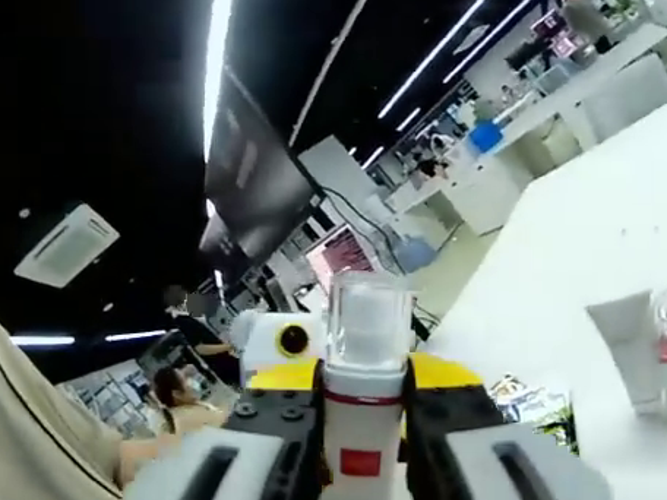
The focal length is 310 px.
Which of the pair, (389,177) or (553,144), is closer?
(553,144)

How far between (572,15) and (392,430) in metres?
4.130

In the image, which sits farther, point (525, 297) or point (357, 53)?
point (357, 53)

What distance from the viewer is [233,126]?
62.3 cm

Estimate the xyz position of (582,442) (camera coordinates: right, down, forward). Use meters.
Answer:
(0.272, 0.234, 0.210)

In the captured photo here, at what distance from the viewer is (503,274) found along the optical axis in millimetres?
701

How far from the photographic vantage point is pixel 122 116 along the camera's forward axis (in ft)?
5.620

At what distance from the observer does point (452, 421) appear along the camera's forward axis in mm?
63

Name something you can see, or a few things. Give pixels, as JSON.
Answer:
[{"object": "tube", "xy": [628, 348]}]

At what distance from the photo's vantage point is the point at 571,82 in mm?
1946

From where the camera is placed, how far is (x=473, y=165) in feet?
8.402

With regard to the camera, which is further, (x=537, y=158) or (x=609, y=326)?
(x=537, y=158)

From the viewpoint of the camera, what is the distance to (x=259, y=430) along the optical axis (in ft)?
0.213

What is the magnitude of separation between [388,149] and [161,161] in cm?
375.8

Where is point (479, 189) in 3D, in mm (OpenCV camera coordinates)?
(1381, -566, 2651)

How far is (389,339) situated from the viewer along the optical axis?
10.1cm

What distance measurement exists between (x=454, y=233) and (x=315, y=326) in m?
3.940

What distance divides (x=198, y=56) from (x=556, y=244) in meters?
2.409
